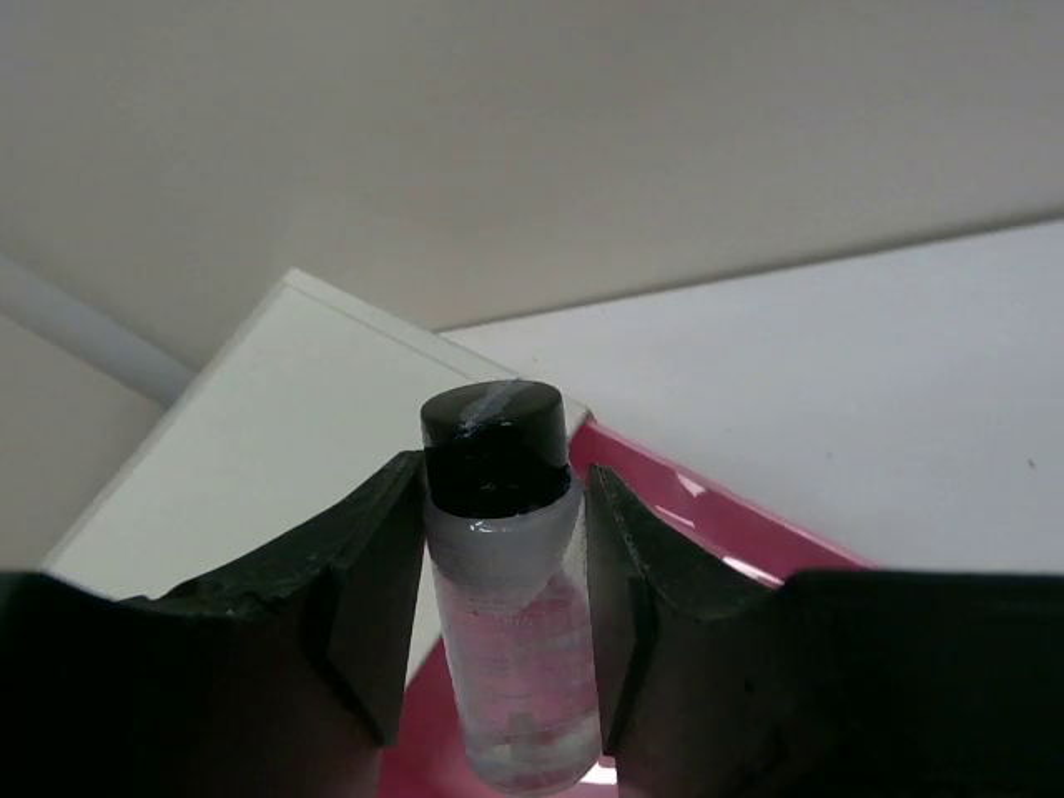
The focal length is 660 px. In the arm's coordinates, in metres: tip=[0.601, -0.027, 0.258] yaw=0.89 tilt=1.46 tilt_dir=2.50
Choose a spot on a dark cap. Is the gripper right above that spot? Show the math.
Dark cap: pixel (496, 444)
Spot straight below the gripper: (505, 478)
Offset right in the image ≈ 0.008 m
Offset up in the image ≈ -0.008 m (measured parallel to the ground, though from here the point appears above the landing spot)
Image right, in the arm's axes = (cos(yaw), sin(yaw)) = (cos(0.89), sin(0.89)) = (0.629, 0.777)
Image up, in the arm's axes = (-sin(yaw), cos(yaw)) = (-0.777, 0.629)
Move = offset right · image right + offset up · image up = 0.008 · (0.629, 0.777) + (-0.008) · (-0.777, 0.629) = (0.011, 0.001) m
Goal = tip + move = (0.601, -0.027) + (0.011, 0.001) = (0.612, -0.026) m
Length of the move = √(0.011² + 0.001²) = 0.011 m
Lined up (within 0.02 m)? 0.011 < 0.02, so yes
